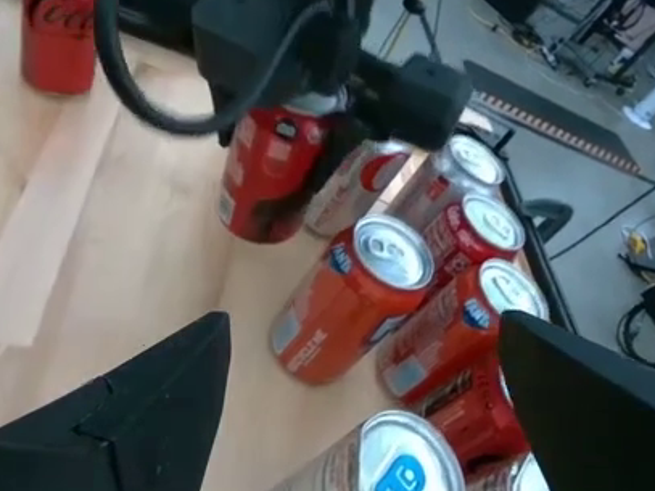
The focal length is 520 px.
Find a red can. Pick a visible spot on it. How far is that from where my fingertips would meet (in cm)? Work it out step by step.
Where the fingertips would meet: pixel (372, 329), depth: about 10.9 cm
Red can: pixel (359, 293), depth: about 29.6 cm
Ahead = object depth - fingertip depth = 29.6 - 10.9 = 18.7 cm
Right of the fingertips: about 1.1 cm
Down from the fingertips: about 1.2 cm
Total distance = sqrt(ahead^2 + right^2 + down^2) = sqrt(18.7^2 + 1.1^2 + 1.2^2) = 18.8 cm
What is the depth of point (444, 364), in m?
0.345
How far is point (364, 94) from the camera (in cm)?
28.0
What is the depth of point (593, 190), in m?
2.993
